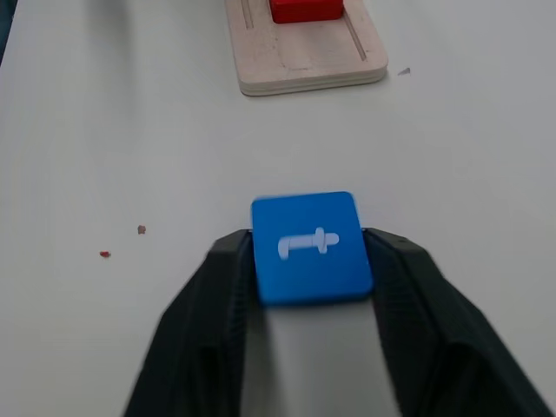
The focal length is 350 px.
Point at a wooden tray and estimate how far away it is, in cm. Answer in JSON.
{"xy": [314, 56], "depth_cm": 14.1}
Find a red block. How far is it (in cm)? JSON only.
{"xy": [294, 15], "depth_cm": 14.8}
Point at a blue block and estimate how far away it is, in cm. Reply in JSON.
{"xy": [311, 260], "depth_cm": 9.1}
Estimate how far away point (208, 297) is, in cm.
6.7
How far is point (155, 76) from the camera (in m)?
0.139
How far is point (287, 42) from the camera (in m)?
0.145
